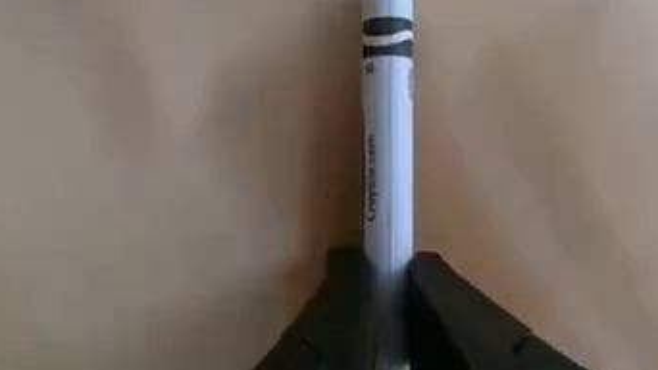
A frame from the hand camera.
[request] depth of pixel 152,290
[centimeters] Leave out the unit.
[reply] 11
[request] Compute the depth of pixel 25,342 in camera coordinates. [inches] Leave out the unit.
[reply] 4
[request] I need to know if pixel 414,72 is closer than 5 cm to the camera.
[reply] Nope.
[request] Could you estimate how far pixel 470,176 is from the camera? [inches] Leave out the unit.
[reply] 4
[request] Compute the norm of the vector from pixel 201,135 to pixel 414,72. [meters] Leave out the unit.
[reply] 0.04
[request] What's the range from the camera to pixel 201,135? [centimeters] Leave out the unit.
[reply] 11
